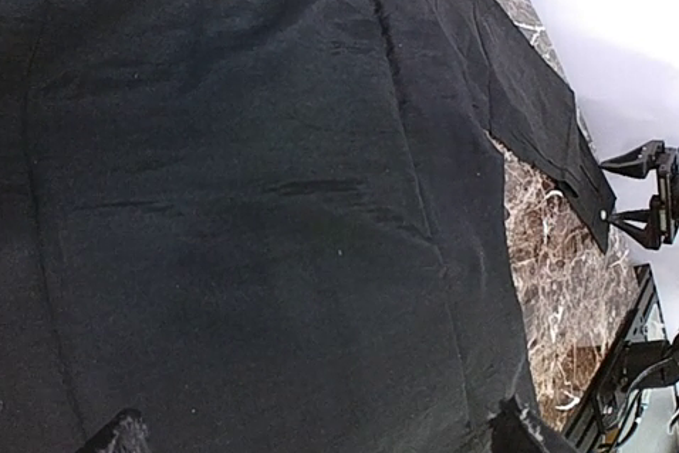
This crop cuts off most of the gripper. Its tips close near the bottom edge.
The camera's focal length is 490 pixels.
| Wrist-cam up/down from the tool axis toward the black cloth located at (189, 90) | up |
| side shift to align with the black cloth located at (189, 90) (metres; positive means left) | 0.074 |
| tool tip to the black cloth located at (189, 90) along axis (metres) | 0.208 |
